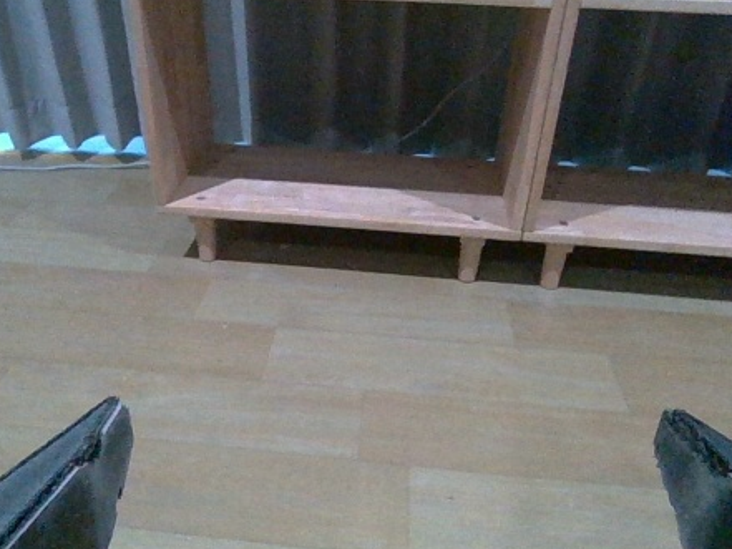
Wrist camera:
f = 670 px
Prompt: Can you tell how far point (321, 417) is from the camera? Answer in centimeters. Number only.
Response: 83.7

Prompt: From the camera, how far is point (485, 262)? Answer in centimeters. Number only.
Response: 119.3

Prompt: How far off is point (27, 135) from point (321, 417)? Answer in centimeters. Number only.
Response: 115.1

Prompt: If I'm looking through this camera, how far away is point (289, 188)? Answer in centimeters. Number only.
Response: 124.4

Prompt: Point (287, 206) nearer to the lens than point (27, 135)? True or false?
Response: true

Prompt: Depth of point (268, 491) from the viewer? Answer in centimeters. Number only.
Response: 73.3

Prompt: Please determine how far apart point (485, 262) and point (289, 188) are. Answer in centimeters. Number only.
Response: 38.6

